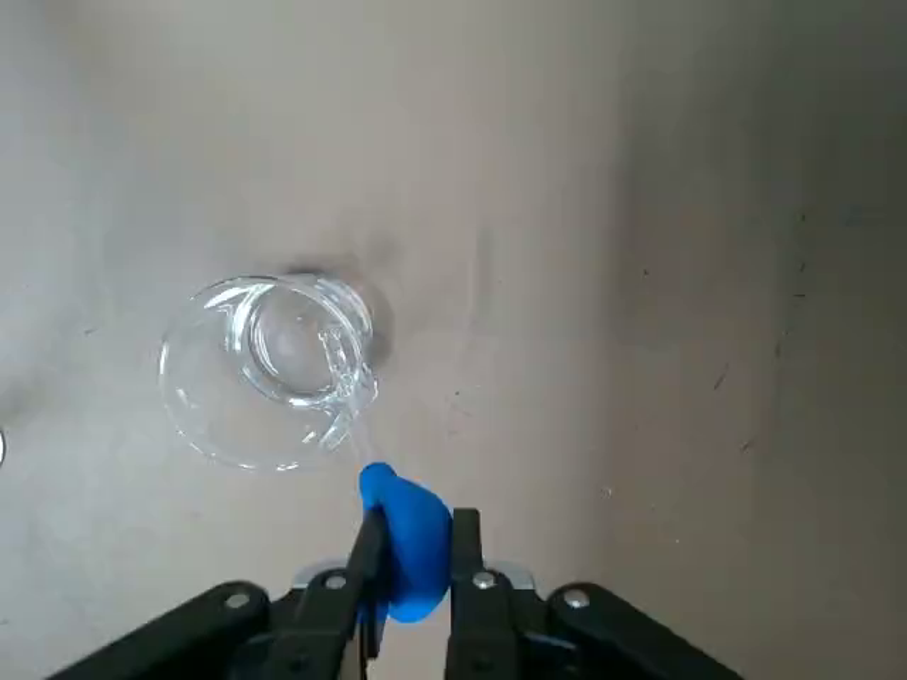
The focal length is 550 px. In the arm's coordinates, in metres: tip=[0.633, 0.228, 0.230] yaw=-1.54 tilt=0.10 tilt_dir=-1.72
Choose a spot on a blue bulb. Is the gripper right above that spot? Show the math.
Blue bulb: pixel (408, 546)
Going straight down, the gripper lands at: (425, 534)
Offset right in the image ≈ -0.005 m
Offset up in the image ≈ 0.006 m (as if seen from straight overhead; perspective puts the point's pixel below the landing spot)
Image right, in the arm's axes = (cos(yaw), sin(yaw)) = (cos(-1.54), sin(-1.54)) = (0.031, -1.000)
Image up, in the arm's axes = (-sin(yaw), cos(yaw)) = (1.000, 0.031)
Move = offset right * image right + offset up * image up = -0.005 * (0.031, -1.000) + 0.006 * (1.000, 0.031) = (0.006, 0.005) m
Goal = tip + move = (0.633, 0.228) + (0.006, 0.005) = (0.639, 0.233) m
Distance to move = sqrt(0.006^2 + 0.005^2) = 0.008 m
Lined up (within 0.02 m)? 0.008 < 0.02, so yes
